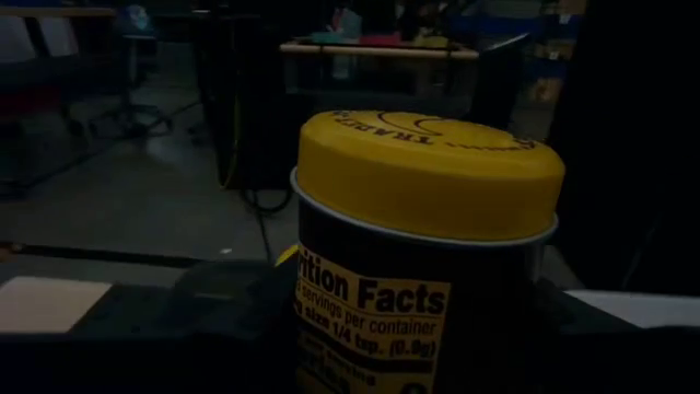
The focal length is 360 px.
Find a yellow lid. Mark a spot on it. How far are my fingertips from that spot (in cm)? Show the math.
Where the fingertips would meet: pixel (385, 262), depth ≈ 11.0 cm
Yellow lid: pixel (427, 175), depth ≈ 5.3 cm
Forward = object depth - fingertip depth = 5.3 - 11.0 = -5.7 cm
Right of the fingertips ≈ 0.1 cm
Down from the fingertips ≈ -2.3 cm
Total distance = sqrt(forward^2 + right^2 + down^2) = sqrt((-5.7)^2 + 0.1^2 + (-2.3)^2) = 6.1 cm
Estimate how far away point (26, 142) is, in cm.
309.4
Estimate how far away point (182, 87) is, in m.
3.804
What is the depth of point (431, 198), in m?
0.054
